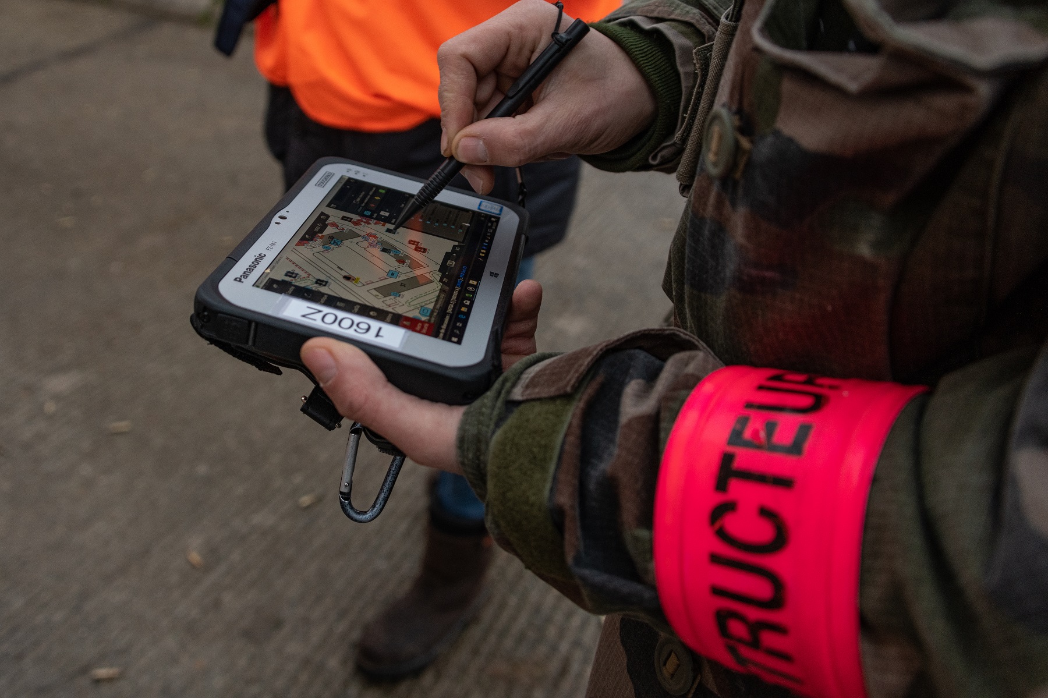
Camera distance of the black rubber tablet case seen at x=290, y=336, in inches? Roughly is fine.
28 in
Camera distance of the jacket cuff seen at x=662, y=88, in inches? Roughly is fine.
32 in
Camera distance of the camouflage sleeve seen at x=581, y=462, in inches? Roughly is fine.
24 in
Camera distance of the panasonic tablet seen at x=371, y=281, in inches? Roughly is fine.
30 in
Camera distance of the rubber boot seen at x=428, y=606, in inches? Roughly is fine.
49 in
